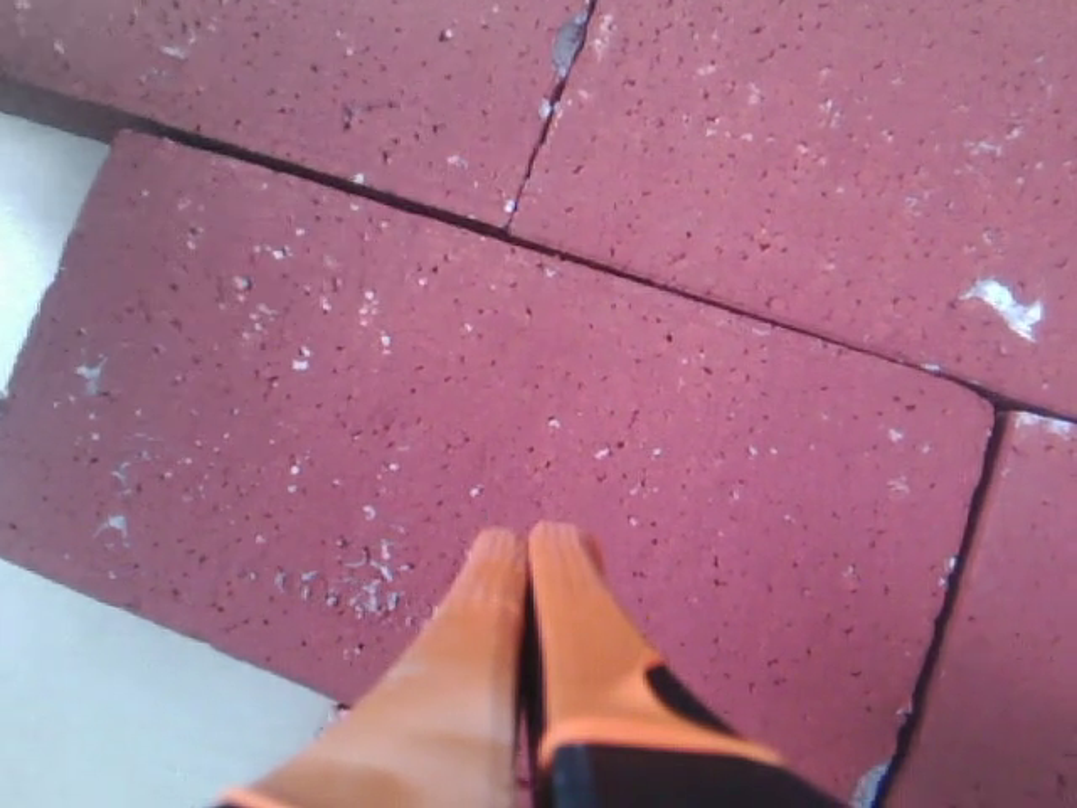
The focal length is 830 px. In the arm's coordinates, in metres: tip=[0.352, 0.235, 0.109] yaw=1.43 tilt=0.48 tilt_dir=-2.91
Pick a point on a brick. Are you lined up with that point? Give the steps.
Brick: at (993, 744)
Where the gripper would land: (587, 533)
Offset right in the image ≈ 0.087 m
Offset up in the image ≈ -0.040 m
Image right, in the arm's axes = (cos(yaw), sin(yaw)) = (cos(1.43), sin(1.43)) = (0.140, 0.990)
Image up, in the arm's axes = (-sin(yaw), cos(yaw)) = (-0.990, 0.140)
Move = offset right × image right + offset up × image up = 0.087 × (0.140, 0.990) + (-0.040) × (-0.990, 0.140) = (0.052, 0.081) m
New position = tip + move = (0.352, 0.235) + (0.052, 0.081) = (0.404, 0.316) m
Length of the move = √(0.052² + 0.081²) = 0.096 m
Lined up (within 0.02 m)? 0.096 ≥ 0.02, so no
